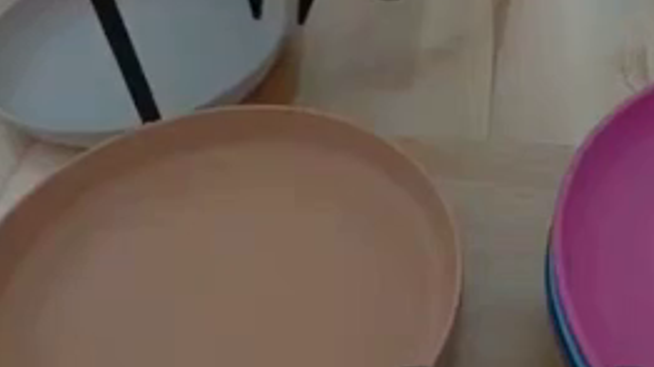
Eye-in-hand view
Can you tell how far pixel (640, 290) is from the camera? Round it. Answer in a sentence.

In camera coordinates, pixel (640, 290) has a depth of 0.26 meters.

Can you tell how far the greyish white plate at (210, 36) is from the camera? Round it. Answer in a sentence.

In camera coordinates, the greyish white plate at (210, 36) has a depth of 0.54 meters.

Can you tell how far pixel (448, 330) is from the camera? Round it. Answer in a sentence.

In camera coordinates, pixel (448, 330) has a depth of 0.29 meters.

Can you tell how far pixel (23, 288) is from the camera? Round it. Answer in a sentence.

In camera coordinates, pixel (23, 288) has a depth of 0.33 meters.

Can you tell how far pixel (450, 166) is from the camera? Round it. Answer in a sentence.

In camera coordinates, pixel (450, 166) has a depth of 0.37 meters.

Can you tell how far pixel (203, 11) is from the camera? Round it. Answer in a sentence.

In camera coordinates, pixel (203, 11) has a depth of 0.56 meters.

